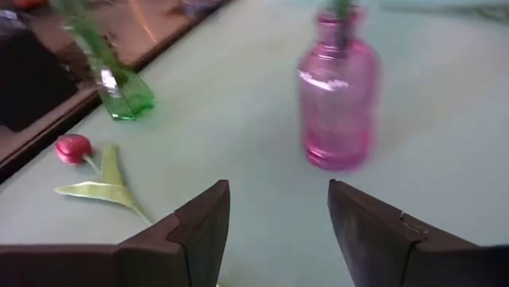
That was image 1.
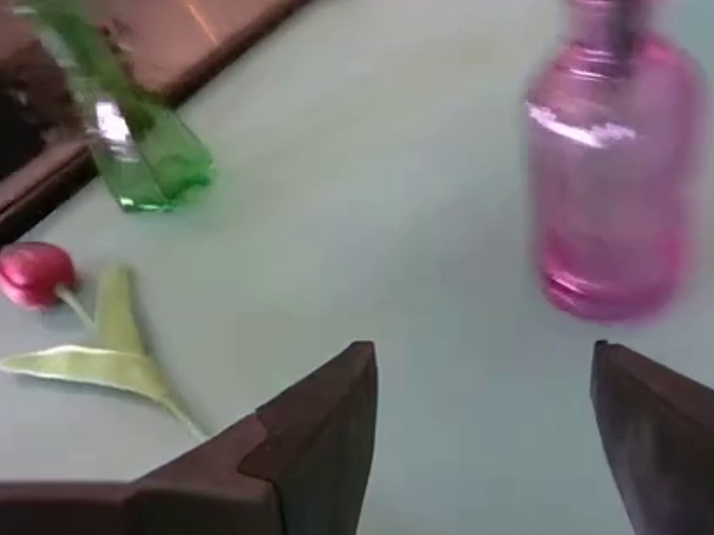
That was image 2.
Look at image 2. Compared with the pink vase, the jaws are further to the left in the image.
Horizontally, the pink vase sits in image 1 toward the right.
